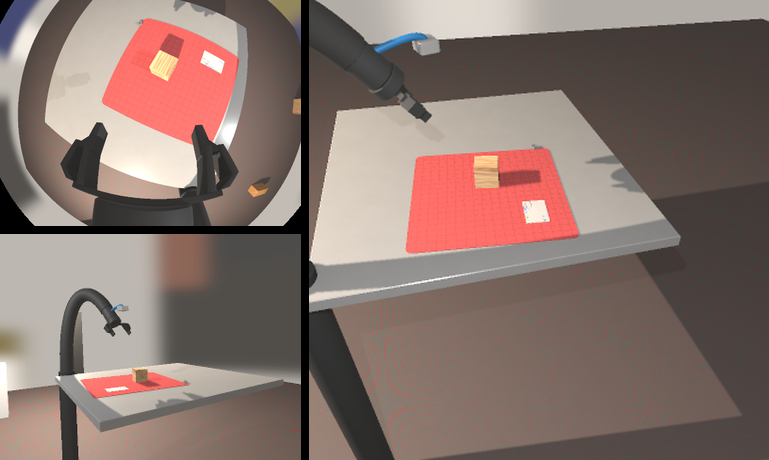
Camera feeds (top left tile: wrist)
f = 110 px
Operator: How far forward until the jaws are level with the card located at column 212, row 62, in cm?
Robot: 27.6 centimetres.
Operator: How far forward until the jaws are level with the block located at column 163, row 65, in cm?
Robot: 21.0 centimetres.
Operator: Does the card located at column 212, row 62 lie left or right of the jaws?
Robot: Right.
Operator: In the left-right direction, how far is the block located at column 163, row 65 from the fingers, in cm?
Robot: Right 2.6 centimetres.
